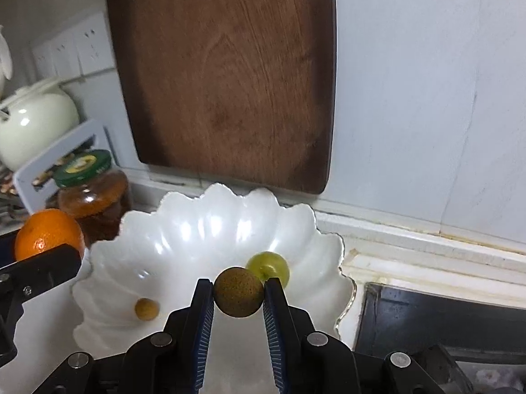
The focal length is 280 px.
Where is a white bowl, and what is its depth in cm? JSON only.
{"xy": [179, 244], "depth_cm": 35.5}
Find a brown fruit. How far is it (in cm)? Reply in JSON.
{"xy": [237, 288], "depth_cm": 11.3}
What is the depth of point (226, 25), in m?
0.221
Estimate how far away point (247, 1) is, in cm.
19.9
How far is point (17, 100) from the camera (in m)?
0.281
